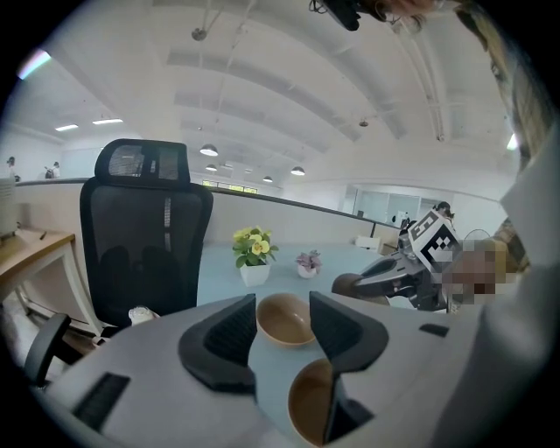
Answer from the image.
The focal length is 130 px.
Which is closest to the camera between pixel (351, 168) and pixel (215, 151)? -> Pixel (215, 151).
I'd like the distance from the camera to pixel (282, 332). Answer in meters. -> 0.20 meters.
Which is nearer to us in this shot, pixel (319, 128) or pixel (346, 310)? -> Pixel (346, 310).
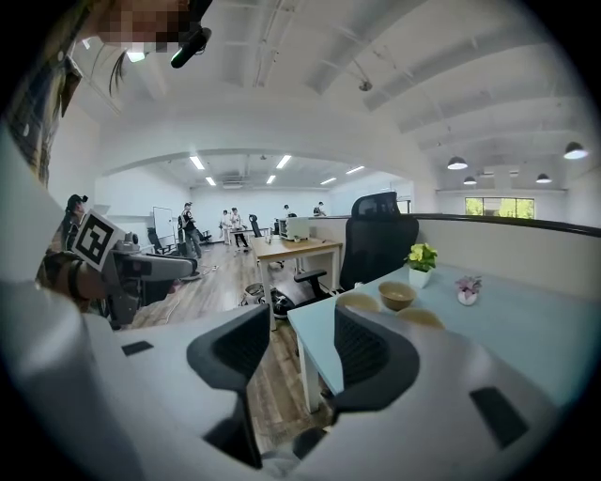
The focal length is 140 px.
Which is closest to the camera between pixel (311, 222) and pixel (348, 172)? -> Pixel (311, 222).
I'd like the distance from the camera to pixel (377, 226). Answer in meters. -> 0.83 meters.
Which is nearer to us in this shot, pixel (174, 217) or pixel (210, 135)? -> Pixel (210, 135).
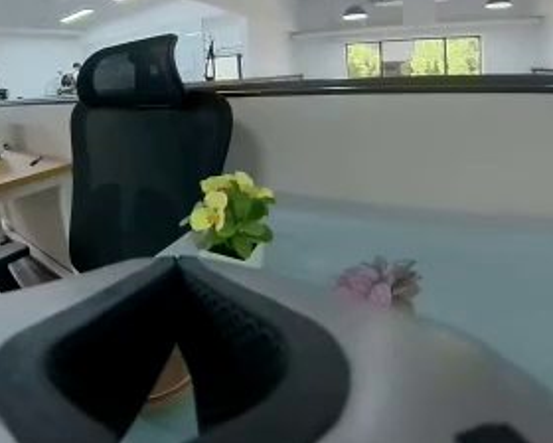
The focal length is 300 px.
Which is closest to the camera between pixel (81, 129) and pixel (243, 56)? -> Pixel (81, 129).
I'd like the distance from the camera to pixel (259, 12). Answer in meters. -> 4.23 meters.
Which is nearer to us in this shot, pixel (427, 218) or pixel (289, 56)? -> Pixel (427, 218).
